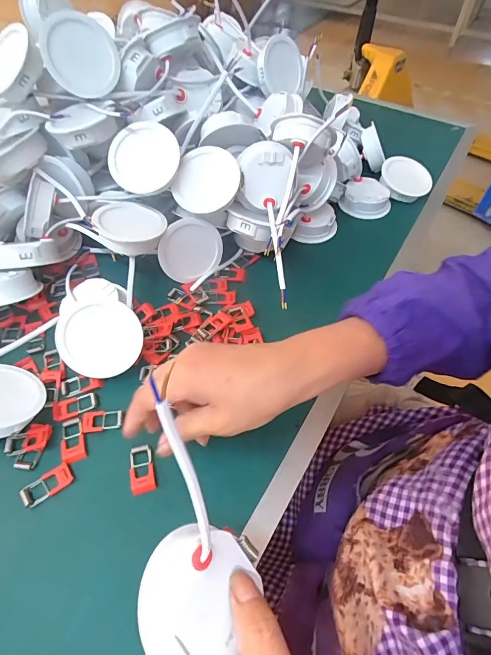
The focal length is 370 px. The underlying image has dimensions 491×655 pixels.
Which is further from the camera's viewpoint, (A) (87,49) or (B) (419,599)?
(A) (87,49)

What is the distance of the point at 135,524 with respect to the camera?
290 mm

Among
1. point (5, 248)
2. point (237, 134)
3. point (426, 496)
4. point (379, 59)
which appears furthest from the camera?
point (379, 59)

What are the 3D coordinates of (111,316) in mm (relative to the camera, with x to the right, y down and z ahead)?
(-121, -10, 334)

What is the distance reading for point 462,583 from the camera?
24.5 cm

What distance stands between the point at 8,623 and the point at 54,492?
0.270ft

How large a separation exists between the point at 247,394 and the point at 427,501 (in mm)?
171

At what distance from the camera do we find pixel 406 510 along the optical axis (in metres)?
0.297

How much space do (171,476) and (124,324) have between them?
13.9 centimetres

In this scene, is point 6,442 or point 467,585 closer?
point 467,585

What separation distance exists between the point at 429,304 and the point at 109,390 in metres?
0.281

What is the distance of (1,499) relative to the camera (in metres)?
0.291

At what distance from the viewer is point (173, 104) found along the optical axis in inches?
16.62

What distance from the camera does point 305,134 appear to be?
15.24 inches

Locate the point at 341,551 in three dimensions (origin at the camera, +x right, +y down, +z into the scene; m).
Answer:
(0.078, 0.182, 0.300)

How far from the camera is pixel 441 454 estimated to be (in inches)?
12.50

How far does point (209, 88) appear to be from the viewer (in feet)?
1.498

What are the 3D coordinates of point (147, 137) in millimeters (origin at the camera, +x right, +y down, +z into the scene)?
(-99, -192, 374)

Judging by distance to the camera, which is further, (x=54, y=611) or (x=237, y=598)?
(x=54, y=611)

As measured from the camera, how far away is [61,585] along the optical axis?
269 millimetres

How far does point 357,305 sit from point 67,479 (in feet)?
0.874

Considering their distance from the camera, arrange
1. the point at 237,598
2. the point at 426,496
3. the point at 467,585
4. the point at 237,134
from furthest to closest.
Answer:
1. the point at 237,134
2. the point at 426,496
3. the point at 467,585
4. the point at 237,598

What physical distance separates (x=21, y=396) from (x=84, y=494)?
9.9 centimetres
